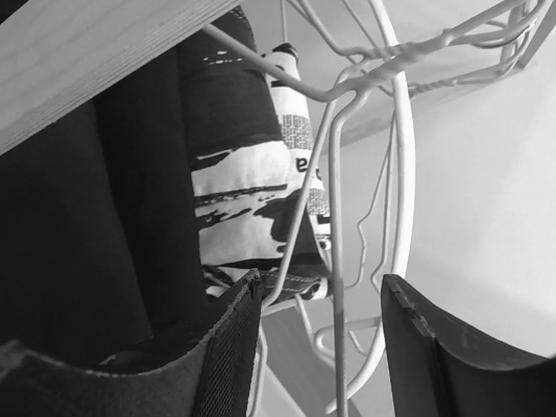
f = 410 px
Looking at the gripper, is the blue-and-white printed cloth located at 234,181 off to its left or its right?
left
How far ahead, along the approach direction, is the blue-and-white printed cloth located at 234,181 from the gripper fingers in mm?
122
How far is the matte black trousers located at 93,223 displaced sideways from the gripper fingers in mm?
left: 110
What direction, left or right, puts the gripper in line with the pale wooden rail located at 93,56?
left
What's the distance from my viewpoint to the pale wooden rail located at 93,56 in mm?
108
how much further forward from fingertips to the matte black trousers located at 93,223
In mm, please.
47
